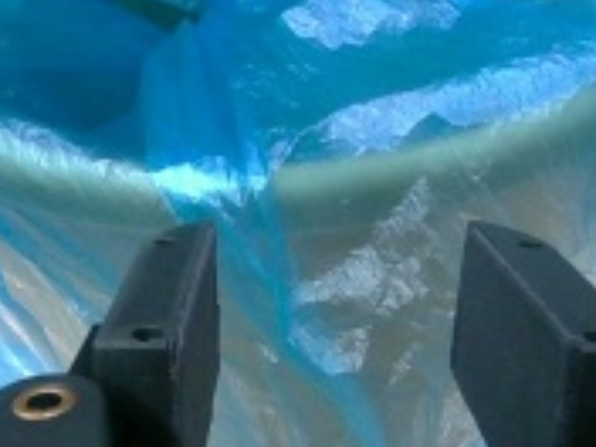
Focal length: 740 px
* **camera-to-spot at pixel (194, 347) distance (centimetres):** 8.1
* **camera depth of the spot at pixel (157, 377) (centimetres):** 7.1
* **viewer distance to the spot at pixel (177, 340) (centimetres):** 7.3
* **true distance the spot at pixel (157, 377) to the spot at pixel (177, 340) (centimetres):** 0.4
